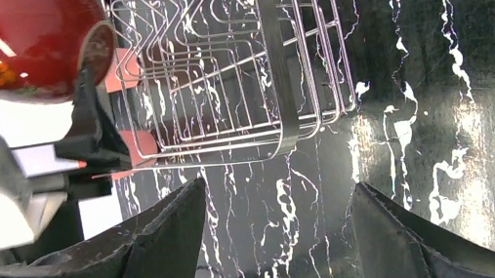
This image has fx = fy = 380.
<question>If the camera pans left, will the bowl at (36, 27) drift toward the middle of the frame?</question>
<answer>yes</answer>
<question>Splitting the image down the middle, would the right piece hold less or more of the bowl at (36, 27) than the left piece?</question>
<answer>less</answer>
